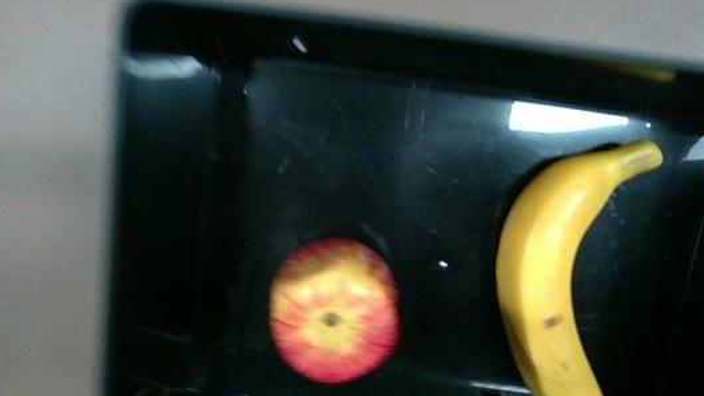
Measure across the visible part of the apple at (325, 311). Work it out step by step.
Actual span: about 6.5 cm
Edges: (270, 311), (397, 311)
Apparent span = 397 - 270 = 127 px
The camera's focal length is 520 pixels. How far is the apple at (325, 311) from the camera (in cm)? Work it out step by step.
Depth = focal length * actual span / apparent span = 520 * 6.5 / 127 = 26.6 cm
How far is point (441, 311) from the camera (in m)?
0.325
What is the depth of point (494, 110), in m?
0.302
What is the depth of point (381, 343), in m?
0.262
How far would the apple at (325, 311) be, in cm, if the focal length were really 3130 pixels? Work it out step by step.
Depth = focal length * actual span / apparent span = 3130 * 6.5 / 127 = 160.2 cm
